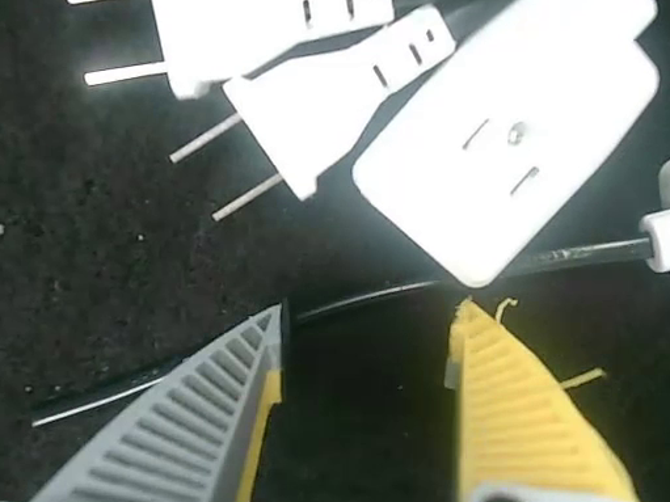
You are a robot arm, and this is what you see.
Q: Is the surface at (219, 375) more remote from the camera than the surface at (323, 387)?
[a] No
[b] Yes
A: [a] No
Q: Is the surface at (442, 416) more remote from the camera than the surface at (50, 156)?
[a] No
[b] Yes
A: [b] Yes
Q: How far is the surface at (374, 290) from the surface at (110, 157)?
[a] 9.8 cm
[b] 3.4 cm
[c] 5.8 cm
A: [c] 5.8 cm
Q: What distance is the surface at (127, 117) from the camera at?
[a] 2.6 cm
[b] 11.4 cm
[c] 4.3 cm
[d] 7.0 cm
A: [b] 11.4 cm
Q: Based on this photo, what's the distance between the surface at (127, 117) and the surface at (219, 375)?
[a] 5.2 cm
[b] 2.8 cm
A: [a] 5.2 cm
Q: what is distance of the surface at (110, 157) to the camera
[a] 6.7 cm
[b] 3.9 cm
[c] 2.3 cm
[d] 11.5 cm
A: [d] 11.5 cm
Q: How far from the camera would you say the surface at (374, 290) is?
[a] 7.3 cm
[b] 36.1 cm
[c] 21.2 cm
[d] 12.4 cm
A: [d] 12.4 cm
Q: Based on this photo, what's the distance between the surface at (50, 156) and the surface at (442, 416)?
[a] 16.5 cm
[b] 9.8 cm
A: [b] 9.8 cm
